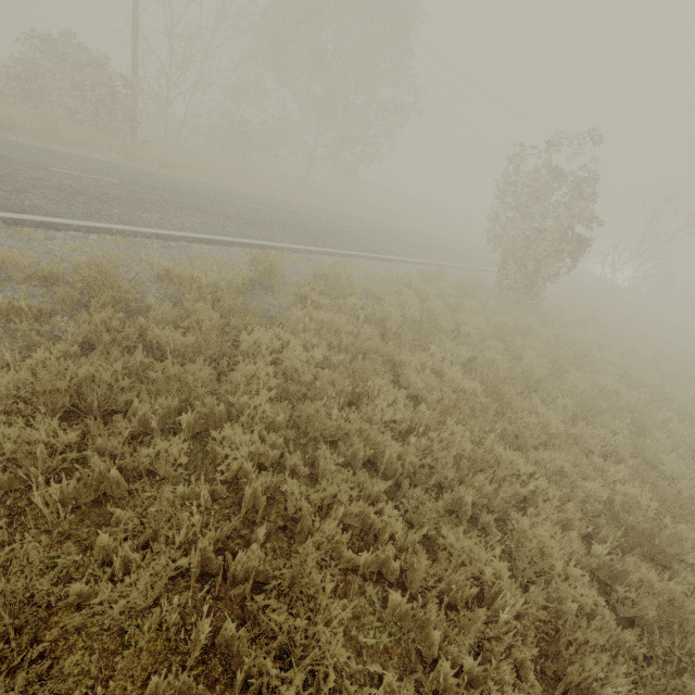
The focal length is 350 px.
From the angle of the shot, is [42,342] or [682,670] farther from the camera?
[42,342]

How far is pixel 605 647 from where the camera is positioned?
9.90 feet

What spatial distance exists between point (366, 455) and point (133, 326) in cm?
350

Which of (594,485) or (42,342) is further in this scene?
(594,485)

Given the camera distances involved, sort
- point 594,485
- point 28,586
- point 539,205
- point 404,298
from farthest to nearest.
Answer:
point 539,205, point 404,298, point 594,485, point 28,586

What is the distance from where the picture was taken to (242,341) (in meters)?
4.86

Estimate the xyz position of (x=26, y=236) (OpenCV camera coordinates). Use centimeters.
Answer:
(-558, -193, 604)

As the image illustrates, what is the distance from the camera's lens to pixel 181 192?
1109cm

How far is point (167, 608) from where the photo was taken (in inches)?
92.4

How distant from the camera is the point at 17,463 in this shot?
2805 millimetres

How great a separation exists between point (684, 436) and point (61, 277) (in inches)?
482

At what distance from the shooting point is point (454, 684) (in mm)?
2502

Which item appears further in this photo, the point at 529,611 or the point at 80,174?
the point at 80,174

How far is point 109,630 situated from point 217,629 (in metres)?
0.69

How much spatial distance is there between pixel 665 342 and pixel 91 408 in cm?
2236

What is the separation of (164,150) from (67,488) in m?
19.1

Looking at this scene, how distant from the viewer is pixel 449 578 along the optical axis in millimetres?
3068

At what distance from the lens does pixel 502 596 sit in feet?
10.3

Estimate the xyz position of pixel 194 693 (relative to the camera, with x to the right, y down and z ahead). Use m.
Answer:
(-0.90, 2.05, 2.06)

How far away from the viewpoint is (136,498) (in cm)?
307

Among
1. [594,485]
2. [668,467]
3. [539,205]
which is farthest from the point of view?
[539,205]
